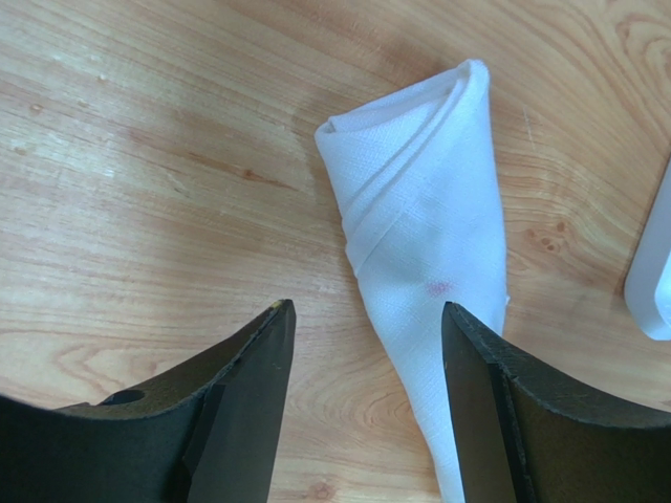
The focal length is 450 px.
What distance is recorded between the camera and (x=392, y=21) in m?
0.163

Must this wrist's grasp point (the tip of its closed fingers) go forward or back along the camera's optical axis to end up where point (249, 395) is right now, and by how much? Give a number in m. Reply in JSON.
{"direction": "back", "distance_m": 0.054}

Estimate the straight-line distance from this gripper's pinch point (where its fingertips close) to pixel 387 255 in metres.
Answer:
0.028

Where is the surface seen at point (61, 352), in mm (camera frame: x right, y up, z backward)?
(-95, -35, -163)

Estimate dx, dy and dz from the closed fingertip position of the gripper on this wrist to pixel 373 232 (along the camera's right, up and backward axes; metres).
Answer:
(0.003, 0.027, -0.016)

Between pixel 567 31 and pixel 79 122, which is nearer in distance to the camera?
pixel 79 122

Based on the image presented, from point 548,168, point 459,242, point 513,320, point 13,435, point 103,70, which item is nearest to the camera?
point 13,435

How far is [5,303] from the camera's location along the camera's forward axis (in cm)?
15.3

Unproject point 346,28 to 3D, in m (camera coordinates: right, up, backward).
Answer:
(0.004, 0.078, -0.159)

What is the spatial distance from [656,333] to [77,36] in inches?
11.36

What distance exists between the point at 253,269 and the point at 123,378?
0.204 ft

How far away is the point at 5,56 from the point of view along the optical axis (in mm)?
134

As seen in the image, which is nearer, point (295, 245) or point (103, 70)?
point (103, 70)

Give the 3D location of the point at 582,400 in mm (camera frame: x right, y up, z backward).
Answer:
(40, -24, -69)

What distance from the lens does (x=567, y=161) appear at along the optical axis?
20.7 centimetres

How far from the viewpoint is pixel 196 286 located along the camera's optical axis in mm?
171

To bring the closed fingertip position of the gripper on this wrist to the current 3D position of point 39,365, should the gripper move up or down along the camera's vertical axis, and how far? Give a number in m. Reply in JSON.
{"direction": "down", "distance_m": 0.019}

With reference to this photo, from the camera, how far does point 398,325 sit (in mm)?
179

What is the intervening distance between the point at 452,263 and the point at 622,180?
0.121 metres

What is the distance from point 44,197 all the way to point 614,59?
0.773 ft

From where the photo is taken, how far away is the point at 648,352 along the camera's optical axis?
27.4cm

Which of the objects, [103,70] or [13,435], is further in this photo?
[103,70]

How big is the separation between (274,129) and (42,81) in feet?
0.224

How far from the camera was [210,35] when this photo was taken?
14.7 centimetres

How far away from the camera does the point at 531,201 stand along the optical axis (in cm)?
20.7

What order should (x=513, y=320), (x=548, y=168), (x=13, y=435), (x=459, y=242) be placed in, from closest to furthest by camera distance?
1. (x=13, y=435)
2. (x=459, y=242)
3. (x=548, y=168)
4. (x=513, y=320)

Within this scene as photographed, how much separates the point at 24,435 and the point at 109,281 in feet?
0.432
